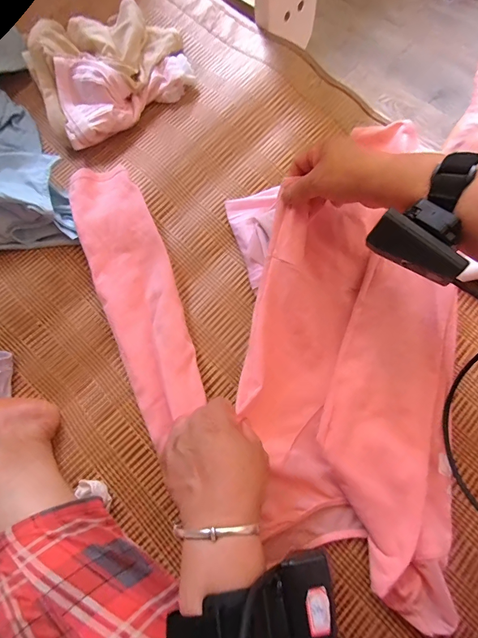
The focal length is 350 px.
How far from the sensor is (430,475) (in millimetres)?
341

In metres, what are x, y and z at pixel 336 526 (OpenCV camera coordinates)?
(0.095, 0.204, 0.345)

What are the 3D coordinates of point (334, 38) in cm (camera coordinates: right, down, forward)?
(38.4, -113.2, 138.7)

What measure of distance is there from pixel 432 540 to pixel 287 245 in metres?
0.311

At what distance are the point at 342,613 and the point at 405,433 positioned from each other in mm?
176

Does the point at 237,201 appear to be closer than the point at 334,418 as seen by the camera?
No

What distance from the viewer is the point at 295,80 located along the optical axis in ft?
1.660

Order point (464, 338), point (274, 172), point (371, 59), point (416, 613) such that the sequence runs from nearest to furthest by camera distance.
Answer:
1. point (416, 613)
2. point (464, 338)
3. point (274, 172)
4. point (371, 59)

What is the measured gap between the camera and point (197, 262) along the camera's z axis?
44.7 cm

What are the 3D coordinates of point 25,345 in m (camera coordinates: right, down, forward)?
(-0.257, 0.032, 0.422)

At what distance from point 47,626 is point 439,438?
367 mm

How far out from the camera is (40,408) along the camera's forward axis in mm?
382

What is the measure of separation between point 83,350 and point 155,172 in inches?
9.83

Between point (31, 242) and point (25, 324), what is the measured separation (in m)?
0.103

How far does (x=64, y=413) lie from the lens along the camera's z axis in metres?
0.404

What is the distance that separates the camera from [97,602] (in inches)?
10.61

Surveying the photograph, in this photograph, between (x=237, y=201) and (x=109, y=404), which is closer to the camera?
(x=109, y=404)

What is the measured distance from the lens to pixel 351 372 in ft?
1.196

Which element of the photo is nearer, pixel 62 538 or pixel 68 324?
pixel 62 538

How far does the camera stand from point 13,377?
16.21 inches

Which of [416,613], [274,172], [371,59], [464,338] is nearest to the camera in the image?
[416,613]

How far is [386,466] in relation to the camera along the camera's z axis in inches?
13.29

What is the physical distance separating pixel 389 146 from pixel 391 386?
32.1cm
